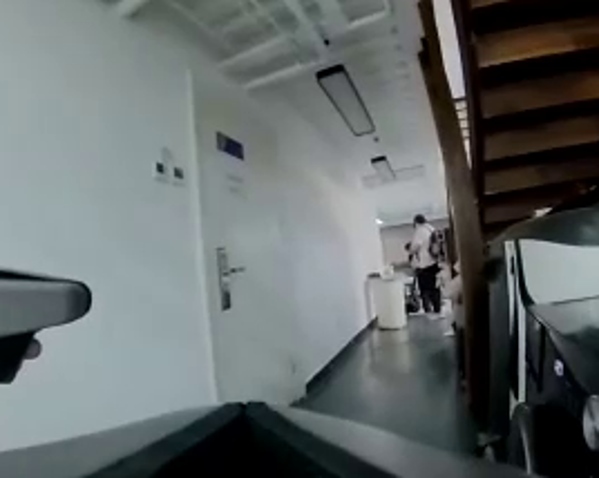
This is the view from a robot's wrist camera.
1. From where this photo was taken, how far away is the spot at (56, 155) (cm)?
Roughly 92.8 cm.
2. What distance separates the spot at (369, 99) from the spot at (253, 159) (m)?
roughly 1.577 m
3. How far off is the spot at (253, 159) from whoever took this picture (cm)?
Around 224.8 cm.
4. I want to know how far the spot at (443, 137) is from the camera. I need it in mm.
I'd say 2076 mm.
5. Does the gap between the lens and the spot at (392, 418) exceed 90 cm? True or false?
True.
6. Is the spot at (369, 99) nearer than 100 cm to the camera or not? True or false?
False.
